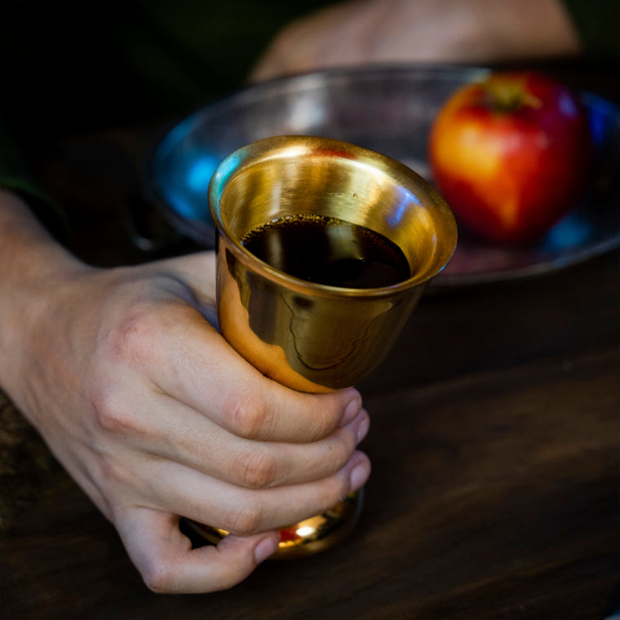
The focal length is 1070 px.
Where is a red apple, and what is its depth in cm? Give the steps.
Pixel: (511, 155)
Endpoints: (489, 238), (533, 72)
Size in the image = √((533 - 489)² + (238 - 72)²) = 172 px
Real size ≈ 8.3 cm
Depth = focal length · real size / size in the image = 1070 · 8.3 / 172 = 51.6 cm
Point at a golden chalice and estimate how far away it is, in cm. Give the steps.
Pixel: (332, 244)
Endpoints: (303, 554), (329, 139)
Size in the image = √((329 - 303)² + (554 - 139)²) = 416 px
Real size ≈ 12.8 cm
Depth = focal length · real size / size in the image = 1070 · 12.8 / 416 = 32.9 cm
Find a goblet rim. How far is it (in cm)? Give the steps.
Pixel: (343, 150)
Endpoints: (208, 189), (455, 245)
Size in the image = √((455 - 208)² + (245 - 189)²) = 253 px
Real size ≈ 7.4 cm
Depth = focal length · real size / size in the image = 1070 · 7.4 / 253 = 31.3 cm
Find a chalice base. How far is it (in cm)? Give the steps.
Pixel: (305, 529)
Endpoints: (207, 541), (356, 521)
Size in the image = √((356 - 207)² + (541 - 521)²) = 150 px
Real size ≈ 5.2 cm
Depth = focal length · real size / size in the image = 1070 · 5.2 / 150 = 37.1 cm
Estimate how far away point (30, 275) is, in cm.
41.3
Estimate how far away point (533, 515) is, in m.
0.391
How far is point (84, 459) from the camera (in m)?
0.375
